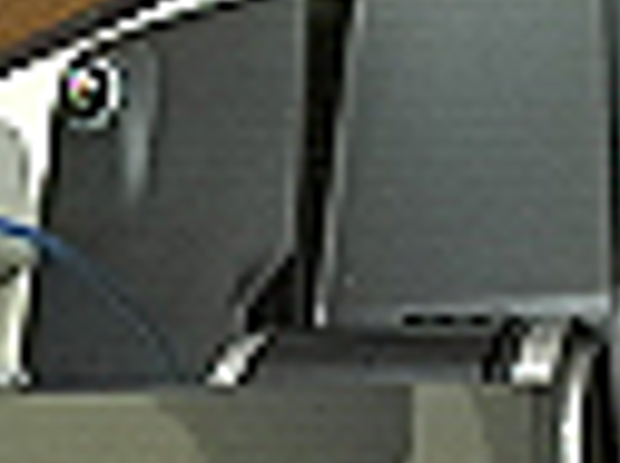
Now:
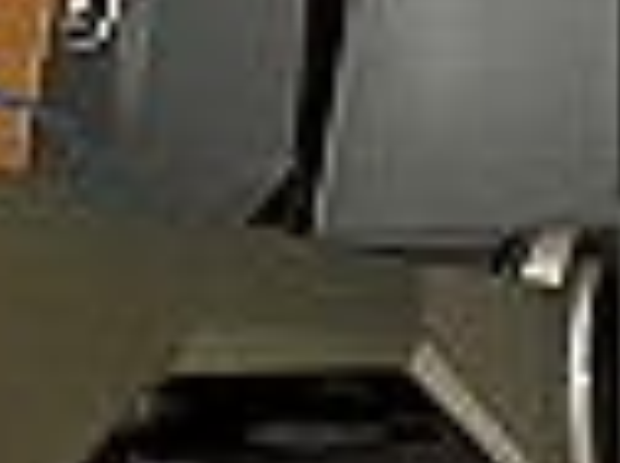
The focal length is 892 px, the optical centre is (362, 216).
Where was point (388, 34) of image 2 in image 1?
[383, 112]
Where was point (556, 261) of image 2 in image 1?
[546, 357]
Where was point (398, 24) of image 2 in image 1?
[392, 102]
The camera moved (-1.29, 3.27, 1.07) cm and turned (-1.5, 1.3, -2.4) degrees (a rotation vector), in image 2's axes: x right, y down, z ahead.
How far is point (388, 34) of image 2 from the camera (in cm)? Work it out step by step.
Same point in image 1: (383, 112)
Lens distortion: small
Corrected for the turn = (383, 112) rotated by (1.5, -1.3, 2.4) degrees = (368, 89)
Parallax in y = 89 - 34 = 55 px
Pixels from centre = 89 - 216 = -127 px
Depth = (focal length * move down - pixels from centre * move ahead) / parallax = (892 * 3.27 - (-127) * 1.07) / 55 = (2916.84 - (-135.89)) / 55 = 3052.73 / 55 = 55.5 cm
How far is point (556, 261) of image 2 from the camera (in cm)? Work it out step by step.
Same point in image 1: (546, 357)
Lens distortion: small
Corrected for the turn = (546, 357) rotated by (1.5, -1.3, 2.4) degrees = (519, 340)
Parallax in y = 340 - 261 = 79 px
Pixels from centre = 340 - 216 = 124 px
Depth = (focal length * move down - pixels from centre * move ahead) / parallax = (892 * 3.27 - 124 * 1.07) / 79 = (2916.84 - 132.68) / 79 = 2784.16 / 79 = 35.2 cm
